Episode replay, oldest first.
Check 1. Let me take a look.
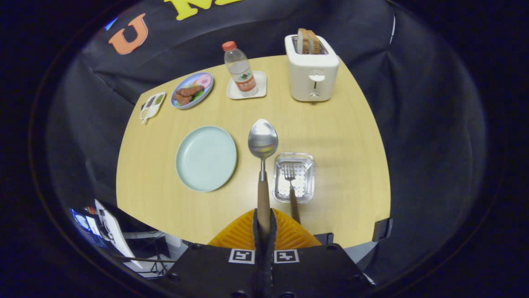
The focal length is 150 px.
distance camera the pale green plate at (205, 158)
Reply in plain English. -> Relative to the camera, the pale green plate at (205, 158) sits at a depth of 40.0cm.
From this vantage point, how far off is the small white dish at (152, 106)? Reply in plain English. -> Looking through the camera, the small white dish at (152, 106) is about 52.7cm away.
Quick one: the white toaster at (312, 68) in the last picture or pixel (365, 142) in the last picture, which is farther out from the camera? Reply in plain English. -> Of pixel (365, 142) in the last picture and the white toaster at (312, 68) in the last picture, the one sitting further away is pixel (365, 142) in the last picture.
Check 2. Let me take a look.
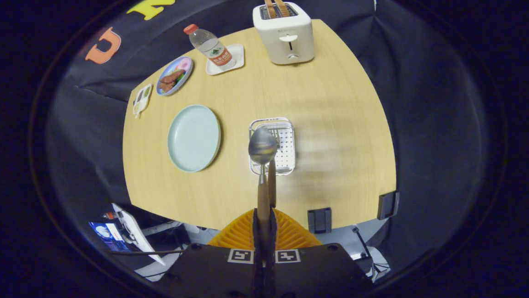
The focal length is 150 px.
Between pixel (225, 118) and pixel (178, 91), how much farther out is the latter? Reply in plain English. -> Seen from the camera, pixel (178, 91) lies further off than pixel (225, 118) by about 6.3cm.
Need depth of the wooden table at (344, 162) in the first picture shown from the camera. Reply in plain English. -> The scene depth at the wooden table at (344, 162) in the first picture shown is 34.6cm.
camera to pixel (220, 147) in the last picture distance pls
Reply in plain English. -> Along the camera's viewing axis, pixel (220, 147) in the last picture is 37.2cm out.
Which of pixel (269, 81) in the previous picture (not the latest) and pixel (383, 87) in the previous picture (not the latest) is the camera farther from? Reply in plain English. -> Of the pair pixel (269, 81) in the previous picture (not the latest) and pixel (383, 87) in the previous picture (not the latest), the one farther out is pixel (383, 87) in the previous picture (not the latest).
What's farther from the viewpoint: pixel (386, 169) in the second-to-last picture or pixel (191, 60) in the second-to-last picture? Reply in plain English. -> From the camera's viewpoint, the farther of pixel (386, 169) in the second-to-last picture and pixel (191, 60) in the second-to-last picture is pixel (191, 60) in the second-to-last picture.
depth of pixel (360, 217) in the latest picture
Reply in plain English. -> From where the picture was taken, pixel (360, 217) in the latest picture is about 27.0cm away.
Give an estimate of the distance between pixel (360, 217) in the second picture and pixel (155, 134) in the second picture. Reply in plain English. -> Pixel (360, 217) in the second picture and pixel (155, 134) in the second picture are 72.8cm apart.
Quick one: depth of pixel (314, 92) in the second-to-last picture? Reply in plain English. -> The depth of pixel (314, 92) in the second-to-last picture is 36.6cm.
